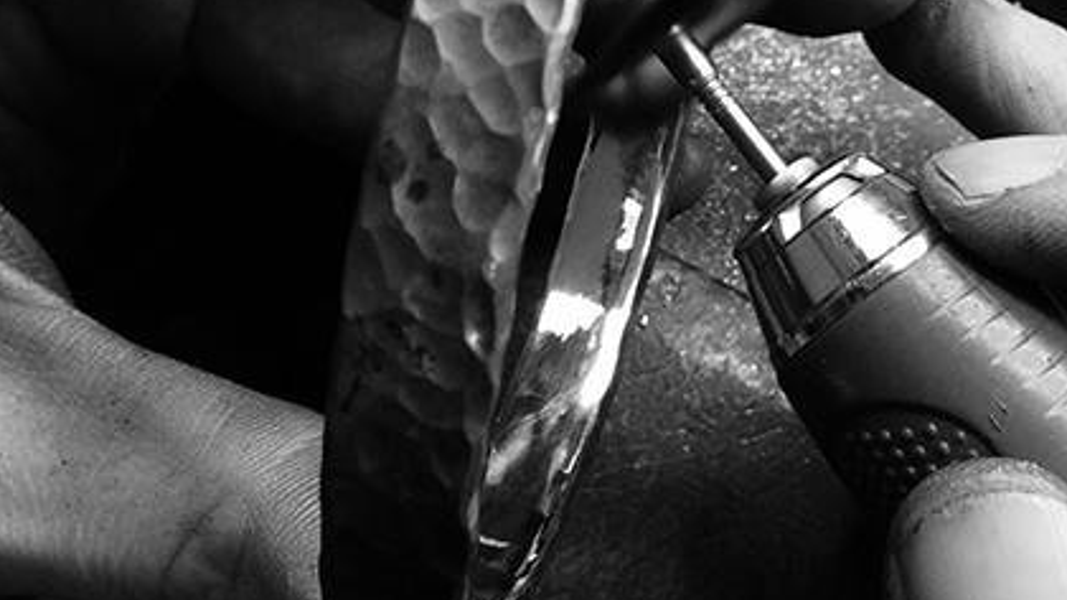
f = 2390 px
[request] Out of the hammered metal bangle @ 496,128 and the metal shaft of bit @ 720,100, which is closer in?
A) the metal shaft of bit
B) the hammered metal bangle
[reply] B)
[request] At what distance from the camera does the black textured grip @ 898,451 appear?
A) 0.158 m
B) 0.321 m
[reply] A)
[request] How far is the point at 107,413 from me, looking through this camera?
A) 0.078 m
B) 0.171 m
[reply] B)
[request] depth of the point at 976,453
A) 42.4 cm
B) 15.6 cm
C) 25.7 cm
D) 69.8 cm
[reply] B)
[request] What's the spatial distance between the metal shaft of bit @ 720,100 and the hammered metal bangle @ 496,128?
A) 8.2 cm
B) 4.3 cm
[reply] B)
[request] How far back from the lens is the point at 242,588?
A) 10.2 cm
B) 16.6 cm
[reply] B)
